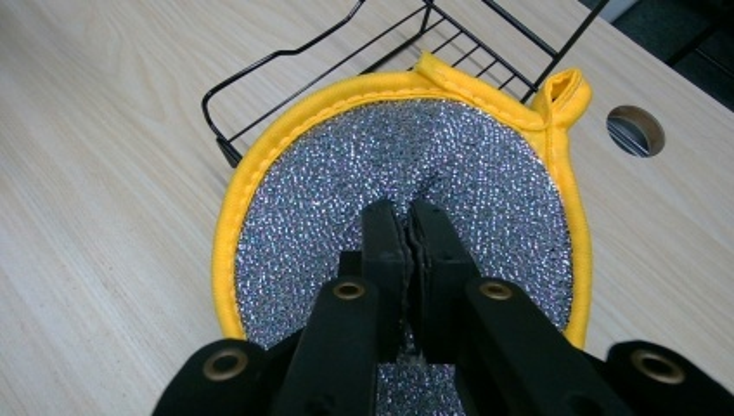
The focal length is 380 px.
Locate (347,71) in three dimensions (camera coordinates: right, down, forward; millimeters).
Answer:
(-15, -110, 301)

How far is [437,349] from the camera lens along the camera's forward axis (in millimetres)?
79

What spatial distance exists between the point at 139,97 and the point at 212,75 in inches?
2.17

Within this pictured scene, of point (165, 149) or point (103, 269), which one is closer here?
point (103, 269)

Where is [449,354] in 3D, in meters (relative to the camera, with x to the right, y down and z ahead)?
(0.018, 0.031, 0.079)

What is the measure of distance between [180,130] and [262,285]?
0.20 m

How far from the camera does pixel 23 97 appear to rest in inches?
10.75

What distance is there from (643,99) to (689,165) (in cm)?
6.6

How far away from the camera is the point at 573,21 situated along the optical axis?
343 millimetres

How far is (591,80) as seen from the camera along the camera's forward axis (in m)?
0.32

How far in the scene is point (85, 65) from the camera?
28.5 cm

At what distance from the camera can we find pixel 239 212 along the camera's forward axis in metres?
0.12

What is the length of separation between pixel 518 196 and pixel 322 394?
0.09 m

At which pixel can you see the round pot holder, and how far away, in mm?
(485, 174), 117 mm

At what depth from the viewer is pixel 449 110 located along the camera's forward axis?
118 millimetres

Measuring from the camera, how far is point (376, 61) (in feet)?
1.00

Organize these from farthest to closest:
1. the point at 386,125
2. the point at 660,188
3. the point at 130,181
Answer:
1. the point at 660,188
2. the point at 130,181
3. the point at 386,125

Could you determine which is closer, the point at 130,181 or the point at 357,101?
the point at 357,101
